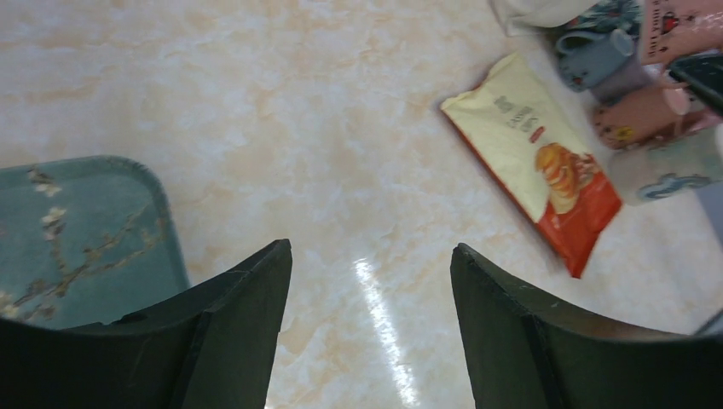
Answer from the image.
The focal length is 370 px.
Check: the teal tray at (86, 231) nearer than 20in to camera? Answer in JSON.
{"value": true}
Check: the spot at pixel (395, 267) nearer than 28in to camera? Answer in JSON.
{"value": true}
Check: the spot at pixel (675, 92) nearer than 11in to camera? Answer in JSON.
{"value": false}
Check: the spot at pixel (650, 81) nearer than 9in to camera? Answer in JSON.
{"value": false}
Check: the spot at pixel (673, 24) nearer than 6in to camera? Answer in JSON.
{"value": false}
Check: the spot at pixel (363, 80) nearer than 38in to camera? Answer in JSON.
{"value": true}
